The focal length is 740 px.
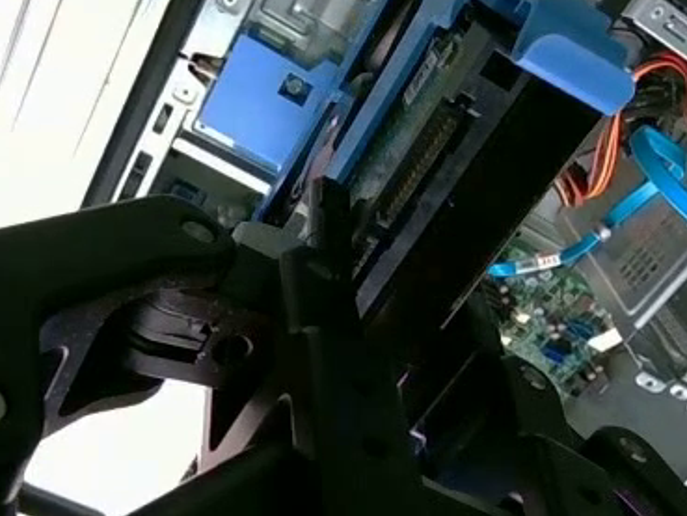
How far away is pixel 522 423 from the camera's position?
0.11 metres

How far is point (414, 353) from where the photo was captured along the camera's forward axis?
0.14 m

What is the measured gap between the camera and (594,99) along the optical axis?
0.381 feet

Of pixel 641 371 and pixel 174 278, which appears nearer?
pixel 174 278

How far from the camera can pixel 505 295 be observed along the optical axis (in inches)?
19.48

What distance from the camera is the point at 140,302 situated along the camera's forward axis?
0.342 ft

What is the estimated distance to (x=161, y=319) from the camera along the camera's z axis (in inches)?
4.19

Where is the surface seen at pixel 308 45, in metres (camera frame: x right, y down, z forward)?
(-0.013, -0.079, 0.279)

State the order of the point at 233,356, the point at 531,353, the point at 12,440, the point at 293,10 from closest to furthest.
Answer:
1. the point at 12,440
2. the point at 233,356
3. the point at 293,10
4. the point at 531,353

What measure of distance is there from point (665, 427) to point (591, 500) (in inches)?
15.23

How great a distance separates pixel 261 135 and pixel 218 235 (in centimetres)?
18.2

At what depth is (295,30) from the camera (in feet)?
0.91

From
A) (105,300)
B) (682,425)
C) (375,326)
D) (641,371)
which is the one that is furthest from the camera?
(682,425)

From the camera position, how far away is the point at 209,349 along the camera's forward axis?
11.1 cm

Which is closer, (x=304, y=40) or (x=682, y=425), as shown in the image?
(x=304, y=40)

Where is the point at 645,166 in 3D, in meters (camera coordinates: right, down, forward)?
(0.127, -0.038, 0.315)

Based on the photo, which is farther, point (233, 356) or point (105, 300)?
point (233, 356)

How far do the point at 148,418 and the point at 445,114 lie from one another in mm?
286

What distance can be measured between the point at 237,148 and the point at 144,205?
18.9 cm

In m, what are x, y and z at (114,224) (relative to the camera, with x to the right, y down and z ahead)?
(-0.032, -0.005, 0.102)

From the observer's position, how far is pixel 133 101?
0.28 m

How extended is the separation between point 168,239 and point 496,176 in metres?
0.06

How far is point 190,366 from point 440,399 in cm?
4.6
